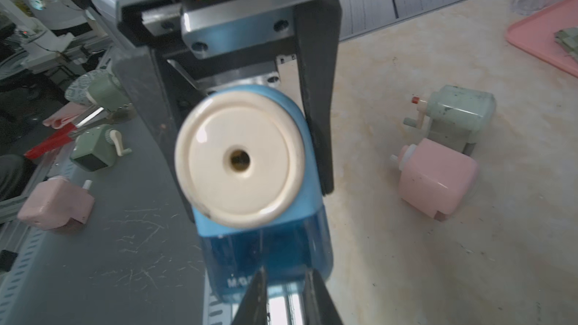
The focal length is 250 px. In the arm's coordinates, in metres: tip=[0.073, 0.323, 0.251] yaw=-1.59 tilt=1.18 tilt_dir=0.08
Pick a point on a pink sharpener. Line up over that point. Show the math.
Pink sharpener: pixel (440, 172)
Going straight down, the gripper lands at: (293, 279)
Offset right in the image ≈ 0.133 m
Offset up in the image ≈ 0.126 m
Image right, in the arm's axes = (cos(yaw), sin(yaw)) = (cos(-1.59), sin(-1.59)) = (-0.019, -1.000)
Image up, in the arm's axes = (-sin(yaw), cos(yaw)) = (1.000, -0.019)
Move = offset right × image right + offset up × image up = 0.133 × (-0.019, -1.000) + 0.126 × (1.000, -0.019) = (0.123, -0.135) m
Target = tip + move = (0.073, 0.323) + (0.123, -0.135) = (0.196, 0.188) m
Distance to move = √(0.123² + (-0.135)²) = 0.183 m
Lined up before moving (within 0.02 m)? 0.183 ≥ 0.02, so no
